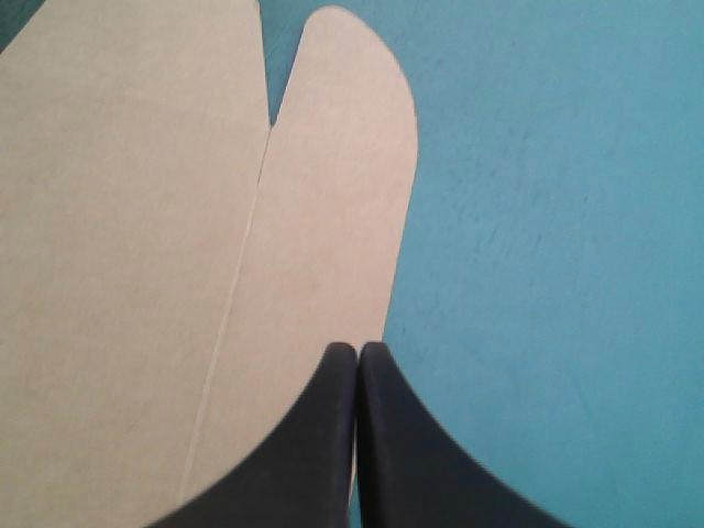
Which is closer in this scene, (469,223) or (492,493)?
(492,493)

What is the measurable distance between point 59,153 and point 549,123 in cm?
33.2

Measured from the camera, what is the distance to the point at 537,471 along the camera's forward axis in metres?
0.348

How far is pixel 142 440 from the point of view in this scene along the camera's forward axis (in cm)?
33.3

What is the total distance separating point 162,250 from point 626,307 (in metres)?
0.310

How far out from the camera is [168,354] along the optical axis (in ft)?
1.121

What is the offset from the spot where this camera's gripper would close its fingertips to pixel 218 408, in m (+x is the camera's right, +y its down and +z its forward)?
(-0.083, 0.073, 0.216)

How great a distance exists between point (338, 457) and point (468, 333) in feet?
0.970

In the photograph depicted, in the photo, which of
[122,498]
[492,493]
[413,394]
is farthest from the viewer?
[122,498]

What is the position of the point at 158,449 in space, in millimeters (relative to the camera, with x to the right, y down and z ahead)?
(-116, 128, 333)

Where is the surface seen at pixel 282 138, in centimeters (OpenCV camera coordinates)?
(-4.7, -6.9, 37.1)

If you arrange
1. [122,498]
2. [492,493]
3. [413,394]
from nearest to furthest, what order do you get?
[492,493]
[413,394]
[122,498]

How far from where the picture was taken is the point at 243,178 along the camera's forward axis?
364 millimetres

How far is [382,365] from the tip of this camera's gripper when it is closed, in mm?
19

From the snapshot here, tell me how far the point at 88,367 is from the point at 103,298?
43 mm

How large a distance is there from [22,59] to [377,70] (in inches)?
9.37

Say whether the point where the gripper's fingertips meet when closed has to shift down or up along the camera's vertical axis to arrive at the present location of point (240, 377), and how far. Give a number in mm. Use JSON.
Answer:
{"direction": "down", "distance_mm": 55}

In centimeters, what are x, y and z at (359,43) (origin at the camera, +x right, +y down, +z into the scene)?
(0.6, -13.8, 38.6)

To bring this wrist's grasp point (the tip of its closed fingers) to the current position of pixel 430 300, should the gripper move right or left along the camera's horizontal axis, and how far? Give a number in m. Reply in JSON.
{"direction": "right", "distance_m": 0.052}

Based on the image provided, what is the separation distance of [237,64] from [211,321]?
0.577ft

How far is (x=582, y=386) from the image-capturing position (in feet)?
1.177

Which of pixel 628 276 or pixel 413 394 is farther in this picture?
pixel 628 276

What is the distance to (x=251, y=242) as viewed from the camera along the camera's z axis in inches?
14.06

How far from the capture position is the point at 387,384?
98mm

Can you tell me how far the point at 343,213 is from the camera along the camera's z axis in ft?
1.198

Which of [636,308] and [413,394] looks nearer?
[413,394]

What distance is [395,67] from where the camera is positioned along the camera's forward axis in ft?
1.264
